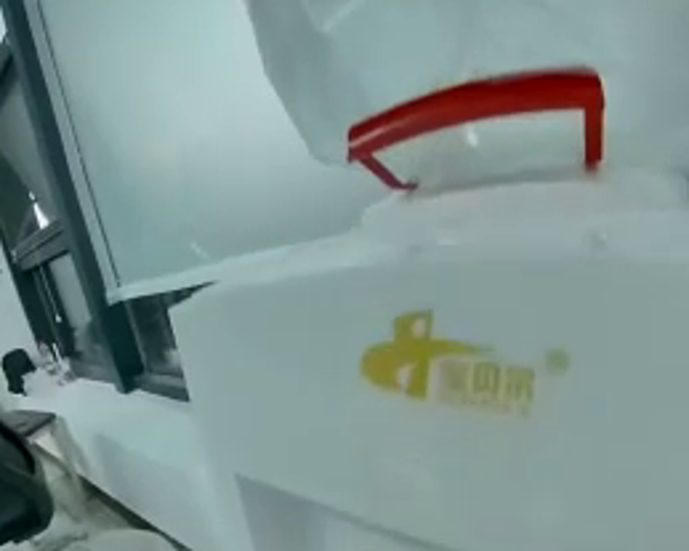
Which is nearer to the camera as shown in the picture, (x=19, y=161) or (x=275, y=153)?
(x=275, y=153)

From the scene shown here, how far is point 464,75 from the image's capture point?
16.8cm

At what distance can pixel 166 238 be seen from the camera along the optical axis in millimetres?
1176

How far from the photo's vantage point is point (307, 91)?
9.11 inches

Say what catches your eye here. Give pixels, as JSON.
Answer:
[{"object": "yellow logo", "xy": [461, 360]}]

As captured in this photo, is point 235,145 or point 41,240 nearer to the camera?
point 235,145

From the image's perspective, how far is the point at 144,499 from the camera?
0.964 meters

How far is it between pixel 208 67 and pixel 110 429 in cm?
109.4

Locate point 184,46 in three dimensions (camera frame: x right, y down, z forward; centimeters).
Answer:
(-34.9, -59.8, 95.5)

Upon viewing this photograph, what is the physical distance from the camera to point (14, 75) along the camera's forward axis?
52.36 inches

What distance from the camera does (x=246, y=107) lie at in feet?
3.041

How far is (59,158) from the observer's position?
1261 millimetres

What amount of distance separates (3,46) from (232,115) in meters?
1.246

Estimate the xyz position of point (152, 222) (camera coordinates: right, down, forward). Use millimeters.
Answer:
(-576, -192, 1185)

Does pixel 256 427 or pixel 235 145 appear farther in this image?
pixel 235 145

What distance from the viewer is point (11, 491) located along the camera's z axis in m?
0.565

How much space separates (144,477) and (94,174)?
1.075 meters

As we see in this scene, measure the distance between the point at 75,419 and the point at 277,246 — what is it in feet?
3.285
